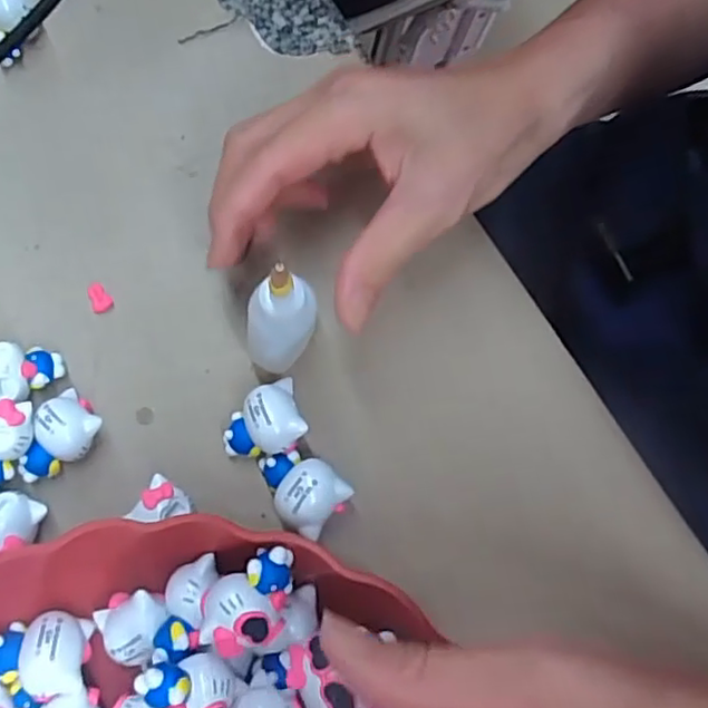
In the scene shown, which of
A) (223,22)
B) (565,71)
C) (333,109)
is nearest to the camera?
(333,109)

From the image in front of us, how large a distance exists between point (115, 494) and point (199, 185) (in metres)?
0.136

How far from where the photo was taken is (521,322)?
30.8cm

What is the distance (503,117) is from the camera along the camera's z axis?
0.248 metres

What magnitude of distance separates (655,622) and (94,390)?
0.231 meters

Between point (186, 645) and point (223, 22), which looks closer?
point (186, 645)

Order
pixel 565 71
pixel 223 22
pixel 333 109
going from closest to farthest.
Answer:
pixel 333 109
pixel 565 71
pixel 223 22

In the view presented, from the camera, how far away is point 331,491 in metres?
0.258

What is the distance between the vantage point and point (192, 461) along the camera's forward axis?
27.3 cm

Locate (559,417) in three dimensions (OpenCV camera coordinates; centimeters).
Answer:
(8.1, 2.4, 30.0)

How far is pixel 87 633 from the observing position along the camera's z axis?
0.792 ft

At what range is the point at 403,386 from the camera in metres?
0.307

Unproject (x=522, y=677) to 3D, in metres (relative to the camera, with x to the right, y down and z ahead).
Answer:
(0.038, 0.076, 0.181)

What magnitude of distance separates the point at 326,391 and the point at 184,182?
113mm

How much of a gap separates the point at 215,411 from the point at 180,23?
18.7 cm

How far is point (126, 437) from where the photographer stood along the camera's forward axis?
0.270m

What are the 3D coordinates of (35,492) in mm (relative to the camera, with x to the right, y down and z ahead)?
(-123, 53, 253)

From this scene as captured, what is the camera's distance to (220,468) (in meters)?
0.274

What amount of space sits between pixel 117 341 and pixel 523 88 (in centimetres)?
18.8

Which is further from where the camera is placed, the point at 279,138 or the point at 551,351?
the point at 551,351

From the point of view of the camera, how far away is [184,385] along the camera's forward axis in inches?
10.93

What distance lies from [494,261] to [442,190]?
0.079 metres

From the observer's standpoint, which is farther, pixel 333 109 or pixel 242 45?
pixel 242 45
